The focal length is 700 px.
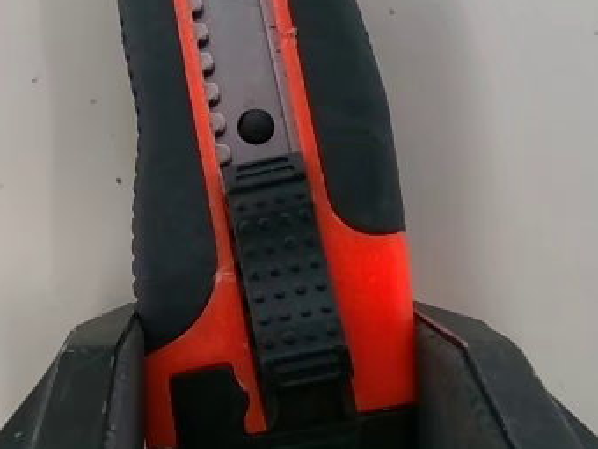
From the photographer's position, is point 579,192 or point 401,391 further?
point 579,192

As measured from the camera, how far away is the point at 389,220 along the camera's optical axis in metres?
0.095

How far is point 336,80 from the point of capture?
10.0cm

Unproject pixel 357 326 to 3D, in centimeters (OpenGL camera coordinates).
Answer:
(0.7, -1.3, -9.0)

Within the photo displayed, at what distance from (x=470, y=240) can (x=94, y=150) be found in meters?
0.059

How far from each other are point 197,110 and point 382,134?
26 millimetres

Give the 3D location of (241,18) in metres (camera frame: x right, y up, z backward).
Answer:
(-0.008, 0.029, -0.102)

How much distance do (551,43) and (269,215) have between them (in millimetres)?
58

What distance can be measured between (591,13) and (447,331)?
64mm

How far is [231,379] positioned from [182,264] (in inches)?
0.64

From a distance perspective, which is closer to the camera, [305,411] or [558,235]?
[305,411]

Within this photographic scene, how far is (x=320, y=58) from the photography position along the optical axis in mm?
101

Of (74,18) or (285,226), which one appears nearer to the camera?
(285,226)

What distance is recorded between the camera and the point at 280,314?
8.7cm

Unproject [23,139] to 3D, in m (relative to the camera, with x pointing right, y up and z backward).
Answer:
(-0.045, 0.014, -0.111)

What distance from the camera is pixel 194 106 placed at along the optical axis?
97 millimetres

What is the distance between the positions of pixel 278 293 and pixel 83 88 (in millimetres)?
51

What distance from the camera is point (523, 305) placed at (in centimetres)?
10.2

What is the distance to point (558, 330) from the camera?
0.102 metres

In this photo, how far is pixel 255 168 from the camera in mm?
94

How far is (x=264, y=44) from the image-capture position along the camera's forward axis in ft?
0.331
